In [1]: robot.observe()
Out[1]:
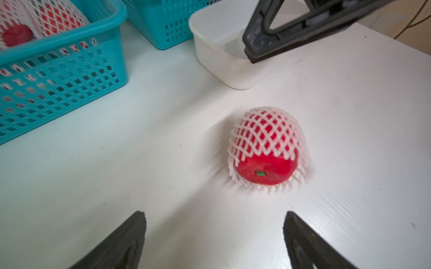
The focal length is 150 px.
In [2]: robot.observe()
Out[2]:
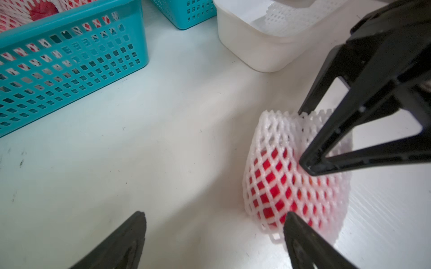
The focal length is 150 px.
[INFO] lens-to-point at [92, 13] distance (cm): 14.6
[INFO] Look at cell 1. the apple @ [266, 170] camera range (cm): 14.7
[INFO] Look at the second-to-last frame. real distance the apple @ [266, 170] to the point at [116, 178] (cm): 18.1
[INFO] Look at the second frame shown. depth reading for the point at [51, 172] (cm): 18.4
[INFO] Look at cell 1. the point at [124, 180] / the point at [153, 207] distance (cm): 5.0
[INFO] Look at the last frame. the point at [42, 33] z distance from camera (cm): 13.9
